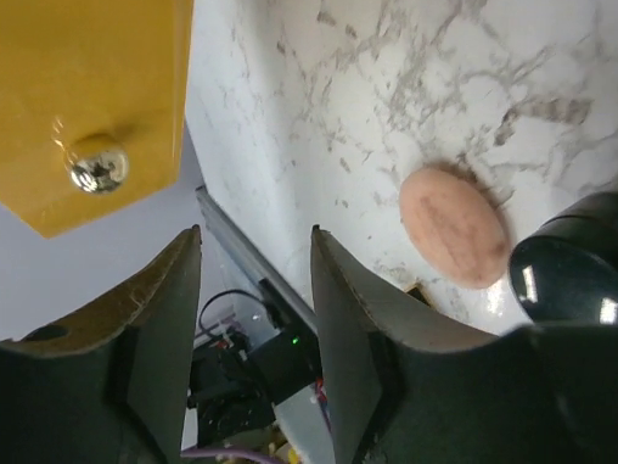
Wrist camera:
> Going by the picture, should the puff be shifted left or right to make it more off-centre?
right
> Would it be incorrect to say the puff sits farther from the lens than the compact?
no
> Would the lens need a shorter focus distance for the puff than for the compact?
no
